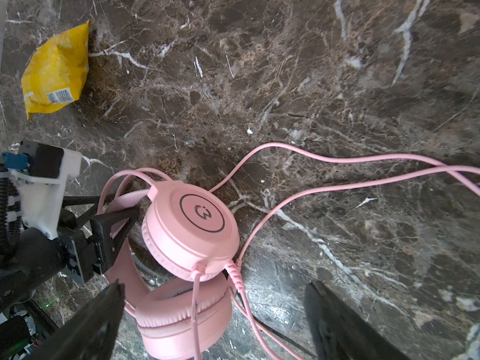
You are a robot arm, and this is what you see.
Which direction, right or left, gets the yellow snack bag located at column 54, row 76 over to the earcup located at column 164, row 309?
right
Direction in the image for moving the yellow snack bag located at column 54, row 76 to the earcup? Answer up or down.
down
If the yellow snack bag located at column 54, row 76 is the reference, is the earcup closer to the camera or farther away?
closer
